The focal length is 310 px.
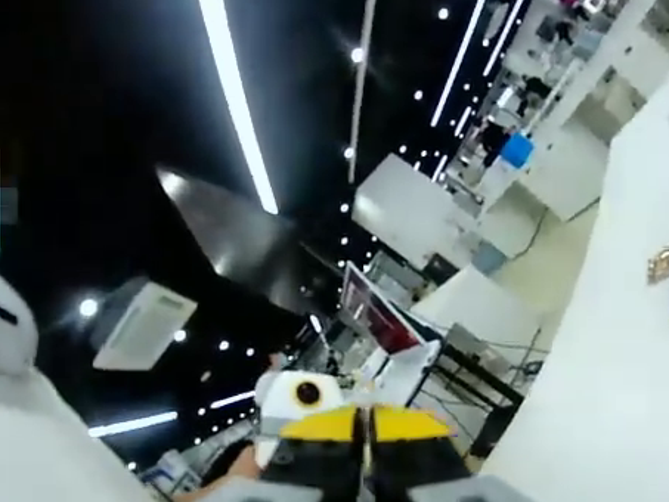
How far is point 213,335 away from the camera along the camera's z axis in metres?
4.174

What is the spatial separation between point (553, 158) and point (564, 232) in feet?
2.582

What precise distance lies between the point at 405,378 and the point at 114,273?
2.584m

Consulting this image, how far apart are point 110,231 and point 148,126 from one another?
0.848 meters

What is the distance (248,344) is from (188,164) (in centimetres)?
379.5

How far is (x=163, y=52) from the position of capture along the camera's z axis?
1.446m

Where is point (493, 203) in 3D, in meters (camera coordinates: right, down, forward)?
(1.807, -0.574, 3.180)

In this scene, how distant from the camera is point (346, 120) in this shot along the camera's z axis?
3.630 meters

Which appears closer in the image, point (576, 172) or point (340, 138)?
point (576, 172)

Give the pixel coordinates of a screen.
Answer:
[371, 316]

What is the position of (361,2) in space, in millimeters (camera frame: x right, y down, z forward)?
(178, -2417, 2269)

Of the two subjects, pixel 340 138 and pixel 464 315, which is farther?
pixel 340 138

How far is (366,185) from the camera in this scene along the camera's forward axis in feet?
16.065

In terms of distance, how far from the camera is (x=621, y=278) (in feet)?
1.183

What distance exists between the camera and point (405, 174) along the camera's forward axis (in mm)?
4861

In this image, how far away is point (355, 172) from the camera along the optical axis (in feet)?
15.541

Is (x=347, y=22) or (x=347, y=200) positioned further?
(x=347, y=200)

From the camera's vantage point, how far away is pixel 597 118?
192.1 centimetres
